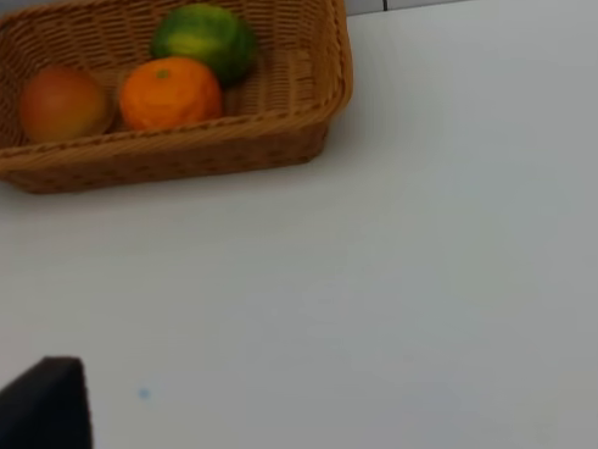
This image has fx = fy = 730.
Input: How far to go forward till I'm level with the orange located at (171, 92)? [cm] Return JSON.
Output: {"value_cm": 41.1}
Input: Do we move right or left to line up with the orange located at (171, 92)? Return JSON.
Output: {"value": "left"}
